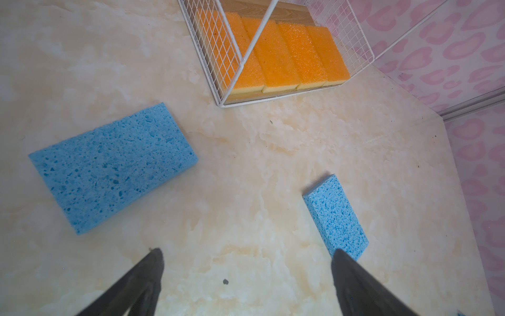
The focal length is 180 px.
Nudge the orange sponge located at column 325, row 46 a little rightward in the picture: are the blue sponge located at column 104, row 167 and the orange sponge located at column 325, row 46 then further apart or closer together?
further apart
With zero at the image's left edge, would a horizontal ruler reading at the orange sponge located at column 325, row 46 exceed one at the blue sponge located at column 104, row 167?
yes
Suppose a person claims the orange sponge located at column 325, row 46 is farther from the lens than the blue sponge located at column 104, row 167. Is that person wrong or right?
right
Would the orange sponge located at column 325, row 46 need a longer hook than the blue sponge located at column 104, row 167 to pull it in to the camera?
yes
